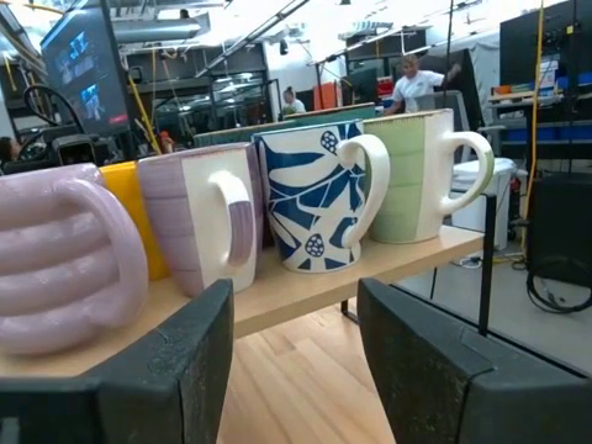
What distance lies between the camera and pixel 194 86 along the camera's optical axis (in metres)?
4.532

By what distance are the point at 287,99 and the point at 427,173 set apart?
4508 millimetres

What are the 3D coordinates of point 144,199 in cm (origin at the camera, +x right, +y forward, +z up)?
(-10.7, 27.4, 1.6)

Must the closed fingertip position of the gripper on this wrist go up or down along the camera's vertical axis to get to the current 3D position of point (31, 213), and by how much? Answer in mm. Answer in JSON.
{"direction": "up", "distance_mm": 23}

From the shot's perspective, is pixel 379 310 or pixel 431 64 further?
pixel 431 64

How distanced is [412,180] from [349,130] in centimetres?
7.2

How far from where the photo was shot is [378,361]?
94 millimetres

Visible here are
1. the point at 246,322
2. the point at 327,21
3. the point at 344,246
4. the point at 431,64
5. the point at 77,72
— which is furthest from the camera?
the point at 327,21

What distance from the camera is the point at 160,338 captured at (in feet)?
0.221

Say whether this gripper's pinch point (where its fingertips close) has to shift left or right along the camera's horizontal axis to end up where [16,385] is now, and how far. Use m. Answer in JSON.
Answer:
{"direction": "left", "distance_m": 0.026}

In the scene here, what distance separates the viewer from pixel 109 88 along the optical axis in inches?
39.74

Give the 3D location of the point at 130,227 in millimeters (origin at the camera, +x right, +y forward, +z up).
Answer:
(-87, 203, -3)

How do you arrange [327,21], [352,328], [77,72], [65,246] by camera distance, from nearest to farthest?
1. [65,246]
2. [352,328]
3. [77,72]
4. [327,21]

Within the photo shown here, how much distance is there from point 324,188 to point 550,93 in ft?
8.455

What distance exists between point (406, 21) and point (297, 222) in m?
5.110

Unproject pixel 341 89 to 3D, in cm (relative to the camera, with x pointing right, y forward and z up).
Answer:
(46.1, 421.6, 138.7)

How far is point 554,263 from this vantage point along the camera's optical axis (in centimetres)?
193.7

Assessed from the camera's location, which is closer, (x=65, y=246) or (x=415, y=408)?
(x=415, y=408)

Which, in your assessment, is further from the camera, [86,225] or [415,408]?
[86,225]

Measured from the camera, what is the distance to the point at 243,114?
4.679 meters

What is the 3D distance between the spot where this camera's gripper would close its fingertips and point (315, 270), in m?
0.197

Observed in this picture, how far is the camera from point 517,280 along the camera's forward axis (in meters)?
2.038

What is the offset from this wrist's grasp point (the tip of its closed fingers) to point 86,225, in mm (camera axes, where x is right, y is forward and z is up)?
(-117, 102, 17)

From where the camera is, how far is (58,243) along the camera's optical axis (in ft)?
0.684

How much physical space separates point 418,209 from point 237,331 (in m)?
0.175

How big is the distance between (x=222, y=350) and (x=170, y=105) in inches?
189.42

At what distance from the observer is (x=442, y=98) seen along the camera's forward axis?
3.046 metres
